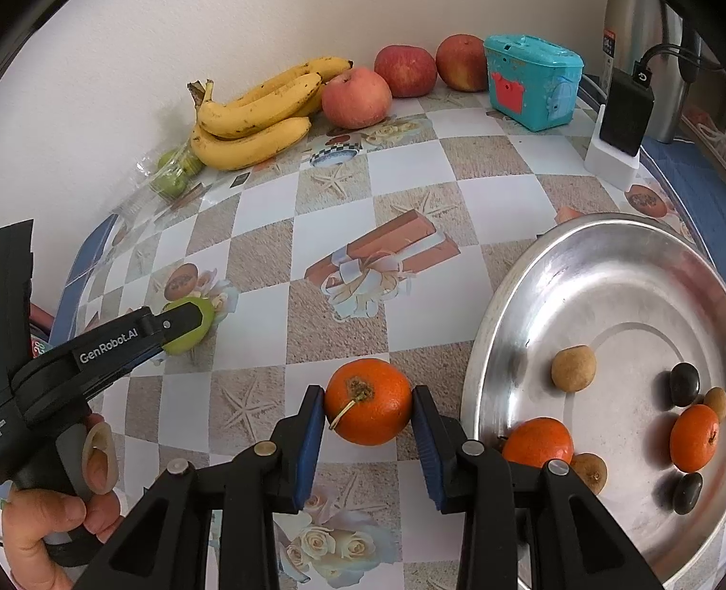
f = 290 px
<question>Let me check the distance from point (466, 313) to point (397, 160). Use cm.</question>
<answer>14.8 cm or so.</answer>
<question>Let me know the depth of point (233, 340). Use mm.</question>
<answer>It's roughly 198 mm from the lens.</answer>
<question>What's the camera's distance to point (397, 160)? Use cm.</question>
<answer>About 23.1 cm from the camera.</answer>
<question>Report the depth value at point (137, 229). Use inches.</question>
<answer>Approximately 13.6 in.</answer>
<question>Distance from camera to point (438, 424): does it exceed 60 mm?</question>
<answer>yes</answer>
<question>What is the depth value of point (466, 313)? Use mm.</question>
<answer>About 160 mm from the camera.</answer>
